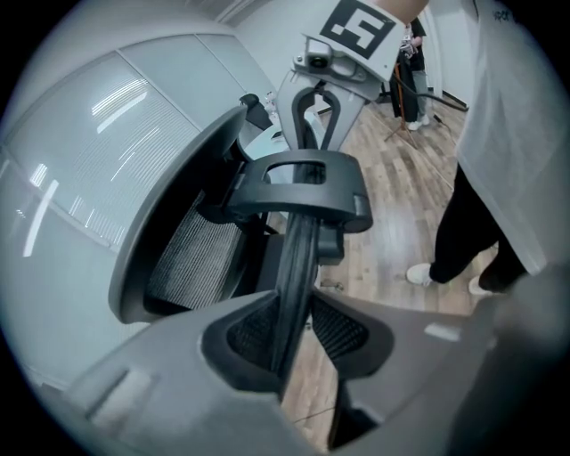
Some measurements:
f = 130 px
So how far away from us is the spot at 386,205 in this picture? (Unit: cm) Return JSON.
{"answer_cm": 103.2}
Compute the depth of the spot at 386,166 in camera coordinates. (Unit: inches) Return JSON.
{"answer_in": 47.2}
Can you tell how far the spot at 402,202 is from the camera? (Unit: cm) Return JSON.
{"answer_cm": 96.1}
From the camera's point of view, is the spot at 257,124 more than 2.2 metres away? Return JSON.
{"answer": false}
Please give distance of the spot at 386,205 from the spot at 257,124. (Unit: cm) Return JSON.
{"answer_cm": 172.3}
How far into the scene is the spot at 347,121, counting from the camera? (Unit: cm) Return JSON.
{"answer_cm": 12.7}
